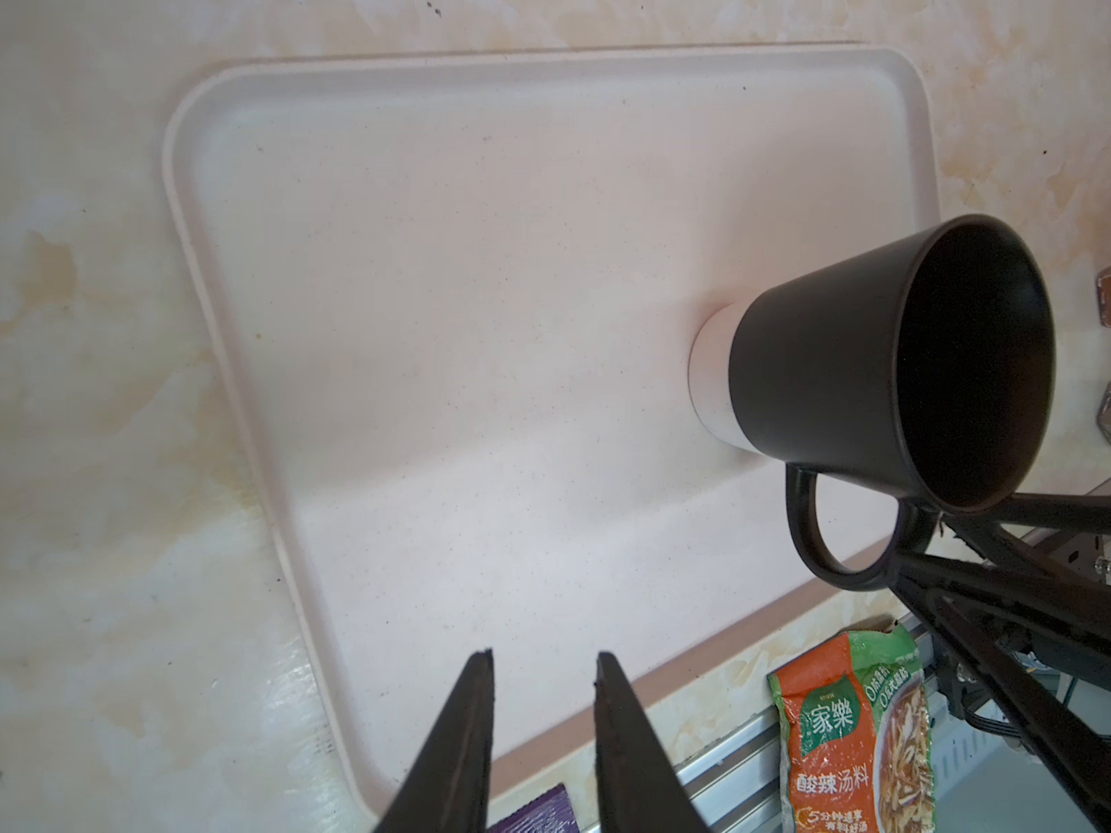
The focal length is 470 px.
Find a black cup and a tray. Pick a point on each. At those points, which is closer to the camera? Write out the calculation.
Black cup: at (888, 362), depth ≈ 13.1 cm
Tray: at (471, 235), depth ≈ 18.9 cm
Depths: 13.1 < 18.9
Closer: black cup
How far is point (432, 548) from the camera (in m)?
0.188
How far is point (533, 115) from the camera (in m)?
0.197
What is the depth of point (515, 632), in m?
0.202
